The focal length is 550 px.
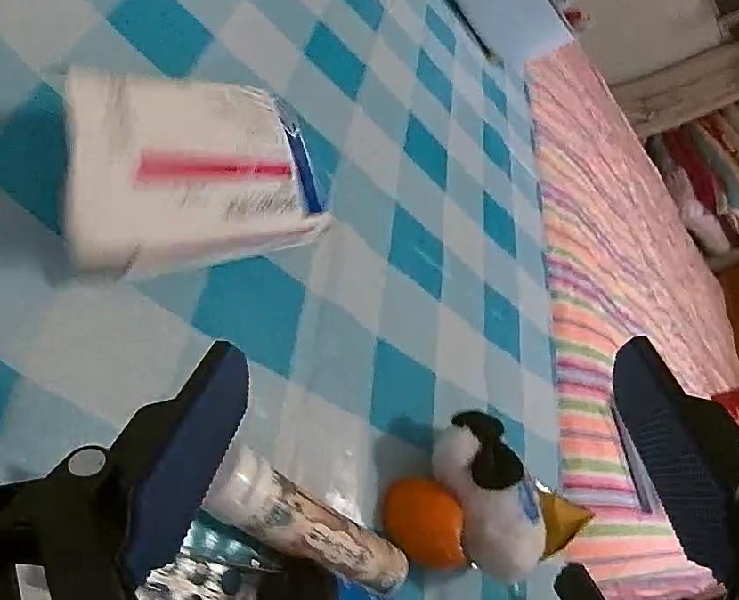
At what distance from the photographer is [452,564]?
276mm

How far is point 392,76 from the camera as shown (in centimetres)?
44.8

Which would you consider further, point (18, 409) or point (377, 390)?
point (377, 390)

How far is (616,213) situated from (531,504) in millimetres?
768

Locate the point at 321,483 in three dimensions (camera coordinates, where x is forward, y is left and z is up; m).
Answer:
(0.259, 0.024, -0.091)

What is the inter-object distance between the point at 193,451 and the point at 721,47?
3.266 m

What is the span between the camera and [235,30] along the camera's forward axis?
30.9cm

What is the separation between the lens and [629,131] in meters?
1.450

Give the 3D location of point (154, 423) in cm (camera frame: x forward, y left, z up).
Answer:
(8.8, 3.7, -2.2)

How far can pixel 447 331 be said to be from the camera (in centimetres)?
38.6

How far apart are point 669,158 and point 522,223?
8.251ft

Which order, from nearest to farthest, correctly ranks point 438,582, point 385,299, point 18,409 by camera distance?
point 18,409 → point 438,582 → point 385,299

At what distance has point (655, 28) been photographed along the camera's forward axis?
7.836 feet

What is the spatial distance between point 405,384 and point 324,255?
0.092 meters

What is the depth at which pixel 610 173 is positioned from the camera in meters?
0.984

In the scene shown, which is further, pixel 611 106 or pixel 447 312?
pixel 611 106

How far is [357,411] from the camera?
0.295 metres

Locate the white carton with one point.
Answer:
(183, 182)
